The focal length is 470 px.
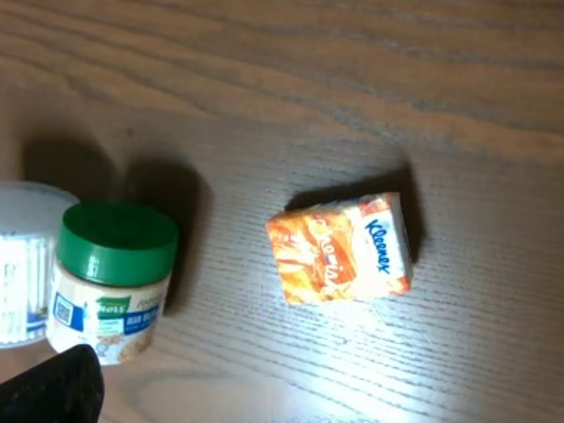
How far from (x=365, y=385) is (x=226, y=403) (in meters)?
0.108

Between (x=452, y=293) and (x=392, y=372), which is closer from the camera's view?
(x=452, y=293)

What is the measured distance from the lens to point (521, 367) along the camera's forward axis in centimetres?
25.5

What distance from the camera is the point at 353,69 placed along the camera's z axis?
24.9cm

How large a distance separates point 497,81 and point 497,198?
61 millimetres

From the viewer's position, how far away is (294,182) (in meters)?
0.278

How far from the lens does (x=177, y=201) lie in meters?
0.311

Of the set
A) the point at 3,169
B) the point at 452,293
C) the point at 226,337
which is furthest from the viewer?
the point at 3,169

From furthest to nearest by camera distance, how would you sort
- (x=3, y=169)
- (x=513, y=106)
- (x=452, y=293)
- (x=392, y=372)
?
(x=3, y=169) → (x=392, y=372) → (x=452, y=293) → (x=513, y=106)

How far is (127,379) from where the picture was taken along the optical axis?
1.214ft

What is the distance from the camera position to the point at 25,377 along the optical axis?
0.273 ft

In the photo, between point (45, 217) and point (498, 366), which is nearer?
point (498, 366)

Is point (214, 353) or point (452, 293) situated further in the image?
point (214, 353)

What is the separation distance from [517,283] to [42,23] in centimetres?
33.1

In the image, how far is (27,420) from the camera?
80mm

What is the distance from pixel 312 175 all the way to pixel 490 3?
128 millimetres

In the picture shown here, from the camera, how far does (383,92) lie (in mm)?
246

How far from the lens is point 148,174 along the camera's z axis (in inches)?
12.36

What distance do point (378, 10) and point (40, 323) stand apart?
0.917ft

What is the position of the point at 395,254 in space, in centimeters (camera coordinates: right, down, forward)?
(5.8, 2.2, 23.2)

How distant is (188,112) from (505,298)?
8.51 inches

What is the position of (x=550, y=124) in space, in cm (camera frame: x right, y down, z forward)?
(13.4, -4.4, 22.0)

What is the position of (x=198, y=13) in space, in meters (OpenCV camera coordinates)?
(-0.047, -0.114, 0.274)
